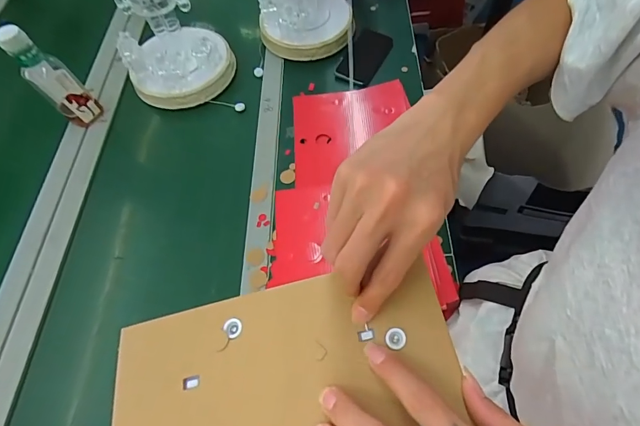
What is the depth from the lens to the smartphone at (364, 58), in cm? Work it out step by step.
Edge pixels: (377, 31), (346, 82)
True span parallel to the image plane ~ 13.0 cm
Span in the image = sqrt((377 - 346)**2 + (82 - 31)**2) = 60 px
Focal length ~ 390 px
Depth = focal length * true span / span in the image = 390 * 13.0 / 60 = 84.5 cm
